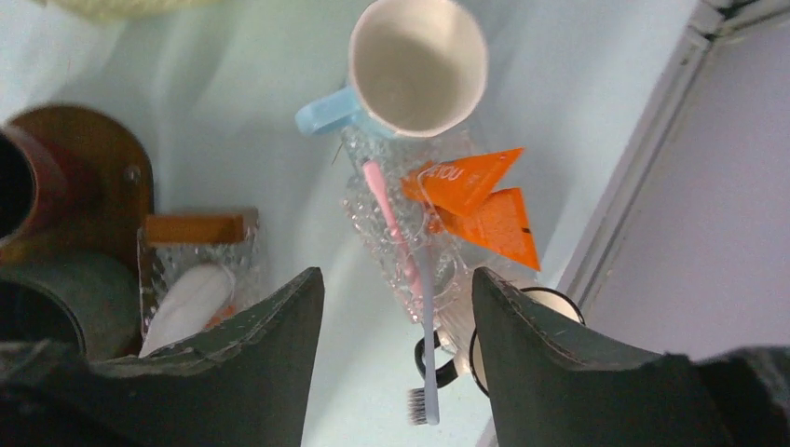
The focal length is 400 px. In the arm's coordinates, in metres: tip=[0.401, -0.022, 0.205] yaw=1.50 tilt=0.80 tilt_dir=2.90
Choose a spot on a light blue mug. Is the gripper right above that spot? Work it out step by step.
Light blue mug: at (418, 51)
Where the gripper would land: (359, 224)
Gap right in the picture ≈ 0.034 m
Gap up in the picture ≈ 0.118 m
Picture right, in the arm's axes = (cos(yaw), sin(yaw)) = (cos(1.50), sin(1.50)) = (0.071, 0.997)
Picture up, in the arm's axes = (-sin(yaw), cos(yaw)) = (-0.997, 0.071)
Move = gap right · picture right + gap up · picture up = 0.034 · (0.071, 0.997) + 0.118 · (-0.997, 0.071) = (-0.115, 0.042) m
New position = tip + move = (0.401, -0.022) + (-0.115, 0.042) = (0.286, 0.020) m
Distance to move = √((-0.115)² + 0.042²) = 0.122 m
Lined up (within 0.02 m)? 0.122 ≥ 0.02, so no
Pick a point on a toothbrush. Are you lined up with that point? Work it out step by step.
Toothbrush: at (371, 169)
Where the gripper would land: (359, 224)
Gap right in the picture ≈ 0.001 m
Gap up in the picture ≈ 0.041 m
Picture right, in the arm's axes = (cos(yaw), sin(yaw)) = (cos(1.50), sin(1.50)) = (0.071, 0.997)
Picture up, in the arm's axes = (-sin(yaw), cos(yaw)) = (-0.997, 0.071)
Move = gap right · picture right + gap up · picture up = 0.001 · (0.071, 0.997) + 0.041 · (-0.997, 0.071) = (-0.041, 0.004) m
New position = tip + move = (0.401, -0.022) + (-0.041, 0.004) = (0.360, -0.018) m
Distance to move = √((-0.041)² + 0.004²) = 0.041 m
Lined up (within 0.02 m)? 0.041 ≥ 0.02, so no
